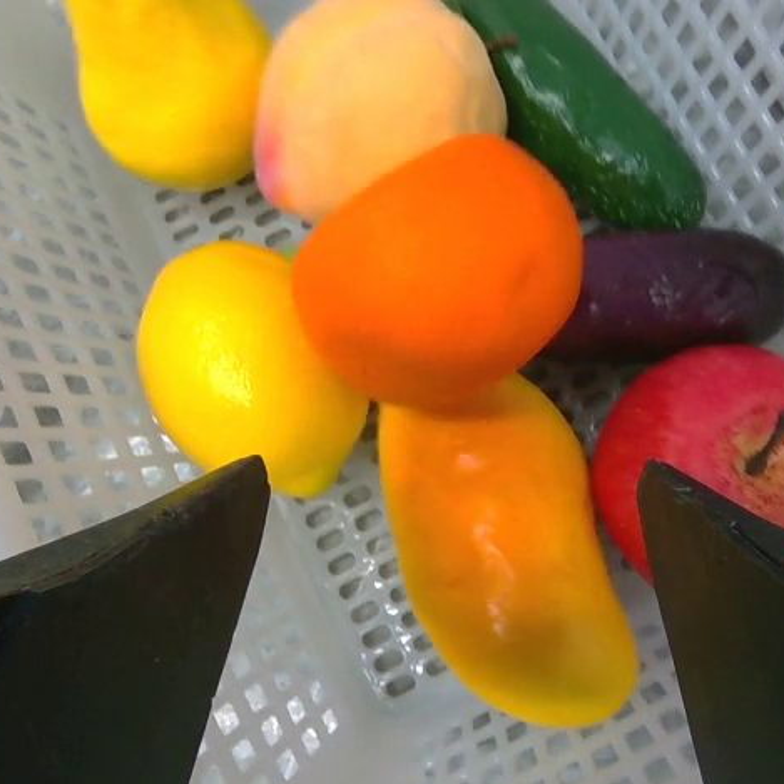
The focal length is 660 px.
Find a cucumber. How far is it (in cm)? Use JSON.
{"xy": [577, 112], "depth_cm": 21.6}
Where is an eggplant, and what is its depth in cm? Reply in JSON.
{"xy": [669, 291], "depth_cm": 20.1}
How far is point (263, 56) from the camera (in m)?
0.216
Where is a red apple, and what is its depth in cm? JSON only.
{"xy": [739, 417], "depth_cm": 17.6}
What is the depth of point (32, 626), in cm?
7.3
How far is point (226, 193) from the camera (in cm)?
26.3
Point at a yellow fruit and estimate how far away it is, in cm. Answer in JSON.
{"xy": [234, 380], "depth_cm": 18.2}
